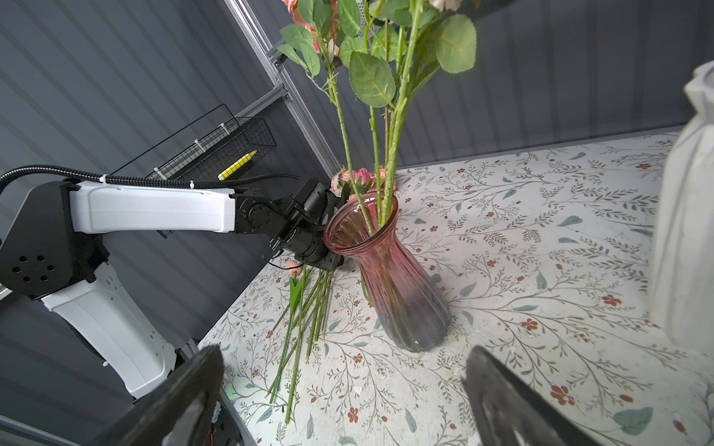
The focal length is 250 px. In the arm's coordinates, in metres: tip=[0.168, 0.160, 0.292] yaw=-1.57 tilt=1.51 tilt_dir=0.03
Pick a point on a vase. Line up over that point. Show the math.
Vase: at (405, 296)
Where the gripper would land: below the image
Gap right in the image ≈ -0.002 m
Gap up in the image ≈ 0.168 m
Image right, in the arm's axes = (cos(yaw), sin(yaw)) = (cos(-1.57), sin(-1.57)) = (0.001, -1.000)
Image up, in the arm's axes = (-sin(yaw), cos(yaw)) = (1.000, 0.001)
Move = gap right × image right + gap up × image up = -0.002 × (0.001, -1.000) + 0.168 × (1.000, 0.001) = (0.168, 0.002) m
New position = tip + move = (0.168, 0.160) + (0.168, 0.002) = (0.336, 0.162) m
Length of the move = √(0.168² + 0.002²) = 0.168 m
Lined up already (within 0.02 m)? 0.168 ≥ 0.02, so no
